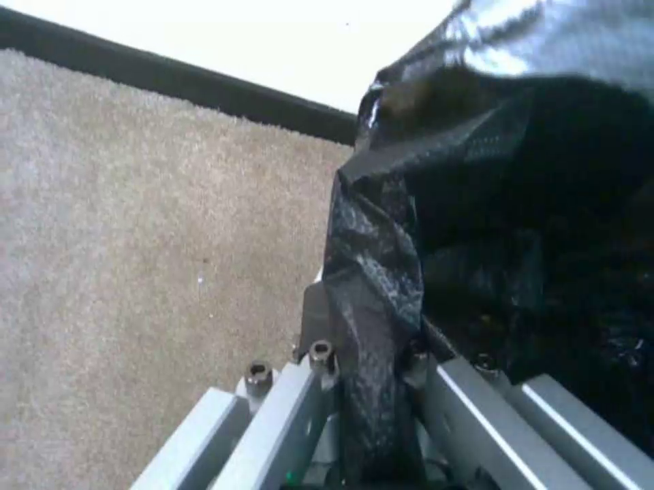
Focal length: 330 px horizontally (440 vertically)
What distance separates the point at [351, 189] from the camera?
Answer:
0.117 meters.
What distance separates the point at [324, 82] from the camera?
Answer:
0.496 meters.
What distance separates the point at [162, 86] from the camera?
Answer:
0.500 meters.
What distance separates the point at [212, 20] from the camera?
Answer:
0.431 meters.
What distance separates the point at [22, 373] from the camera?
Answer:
0.351 meters.
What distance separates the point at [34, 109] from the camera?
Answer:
0.447 meters.
